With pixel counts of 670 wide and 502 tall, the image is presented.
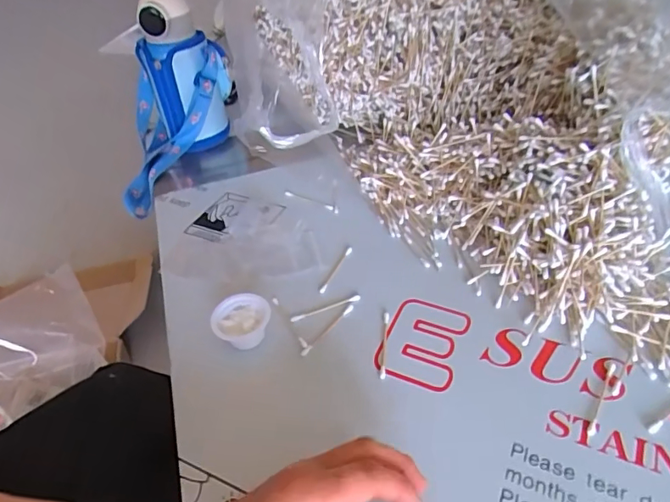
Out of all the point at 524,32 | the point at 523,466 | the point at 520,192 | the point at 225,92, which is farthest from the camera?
the point at 225,92

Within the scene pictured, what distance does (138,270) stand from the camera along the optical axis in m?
1.217

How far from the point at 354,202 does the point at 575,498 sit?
385 millimetres

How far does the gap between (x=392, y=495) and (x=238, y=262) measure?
317mm

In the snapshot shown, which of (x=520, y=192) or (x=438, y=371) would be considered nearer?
(x=438, y=371)

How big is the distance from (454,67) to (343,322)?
39.8cm

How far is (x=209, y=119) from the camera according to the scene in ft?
2.403

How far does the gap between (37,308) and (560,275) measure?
97.1 centimetres

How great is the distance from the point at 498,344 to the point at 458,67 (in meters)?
0.397

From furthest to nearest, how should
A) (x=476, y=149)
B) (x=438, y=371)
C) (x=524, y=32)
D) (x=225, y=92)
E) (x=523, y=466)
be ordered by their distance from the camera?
(x=225, y=92), (x=524, y=32), (x=476, y=149), (x=438, y=371), (x=523, y=466)

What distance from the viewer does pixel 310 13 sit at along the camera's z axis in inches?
26.68

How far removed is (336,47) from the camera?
2.123 ft

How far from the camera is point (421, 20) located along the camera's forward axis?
0.631 metres

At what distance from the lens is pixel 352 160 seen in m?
0.661

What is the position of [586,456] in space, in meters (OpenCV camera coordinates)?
(0.187, 0.153, 0.363)

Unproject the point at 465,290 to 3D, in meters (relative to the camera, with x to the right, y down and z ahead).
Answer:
(0.131, 0.040, 0.492)

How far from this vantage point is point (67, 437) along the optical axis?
0.379m

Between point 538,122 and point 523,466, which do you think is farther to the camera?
point 538,122

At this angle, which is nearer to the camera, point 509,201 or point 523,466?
point 523,466

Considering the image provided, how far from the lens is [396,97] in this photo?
0.661m

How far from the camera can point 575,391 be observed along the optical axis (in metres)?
0.402

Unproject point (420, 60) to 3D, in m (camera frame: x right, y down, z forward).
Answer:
(0.112, -0.251, 0.644)

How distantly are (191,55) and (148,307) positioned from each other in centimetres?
72.3
